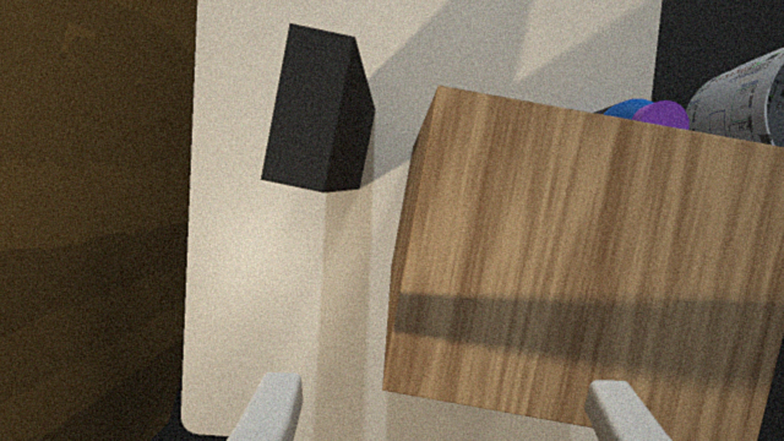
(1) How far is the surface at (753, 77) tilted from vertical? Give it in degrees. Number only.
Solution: 2
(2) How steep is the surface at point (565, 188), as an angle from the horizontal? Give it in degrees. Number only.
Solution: 0
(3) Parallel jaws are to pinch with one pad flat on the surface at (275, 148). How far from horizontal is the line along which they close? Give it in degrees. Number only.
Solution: 89
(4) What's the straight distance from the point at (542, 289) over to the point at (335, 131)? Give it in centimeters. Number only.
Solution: 10.8
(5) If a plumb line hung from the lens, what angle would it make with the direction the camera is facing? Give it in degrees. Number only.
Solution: 4
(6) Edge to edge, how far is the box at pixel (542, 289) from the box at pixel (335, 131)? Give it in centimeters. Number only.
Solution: 3.7
